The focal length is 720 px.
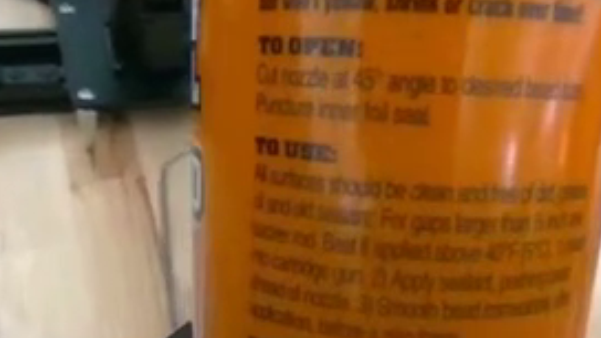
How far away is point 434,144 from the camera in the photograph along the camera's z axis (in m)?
0.062

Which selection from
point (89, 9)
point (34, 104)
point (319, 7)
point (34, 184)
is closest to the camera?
point (319, 7)

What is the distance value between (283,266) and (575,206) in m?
0.028

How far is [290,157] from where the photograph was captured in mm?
66

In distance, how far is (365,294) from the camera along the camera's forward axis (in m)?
0.064

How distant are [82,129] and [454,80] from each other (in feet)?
1.450

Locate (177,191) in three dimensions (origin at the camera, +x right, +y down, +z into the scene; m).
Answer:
(-0.077, 0.014, 0.449)

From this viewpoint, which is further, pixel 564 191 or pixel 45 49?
pixel 45 49

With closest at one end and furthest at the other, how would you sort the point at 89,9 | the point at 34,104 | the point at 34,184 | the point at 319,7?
1. the point at 319,7
2. the point at 34,184
3. the point at 34,104
4. the point at 89,9

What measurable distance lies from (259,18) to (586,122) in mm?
31

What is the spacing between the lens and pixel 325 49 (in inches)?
2.49

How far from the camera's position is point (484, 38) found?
6.2 cm

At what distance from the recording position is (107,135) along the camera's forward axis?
47.4cm

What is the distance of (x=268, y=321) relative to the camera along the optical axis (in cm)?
6.8

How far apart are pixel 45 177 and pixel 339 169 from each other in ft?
1.331

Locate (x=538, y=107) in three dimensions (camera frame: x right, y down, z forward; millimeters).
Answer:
(21, -5, 64)

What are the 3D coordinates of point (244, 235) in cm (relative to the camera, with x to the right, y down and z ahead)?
(-0.6, 0.7, 6.9)

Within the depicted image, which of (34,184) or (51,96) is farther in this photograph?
(51,96)

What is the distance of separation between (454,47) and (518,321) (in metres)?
0.026

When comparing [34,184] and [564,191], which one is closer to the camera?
[564,191]

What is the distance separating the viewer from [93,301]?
1.225 feet

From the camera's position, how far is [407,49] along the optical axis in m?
0.062

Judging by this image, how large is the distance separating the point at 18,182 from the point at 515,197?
41.1cm
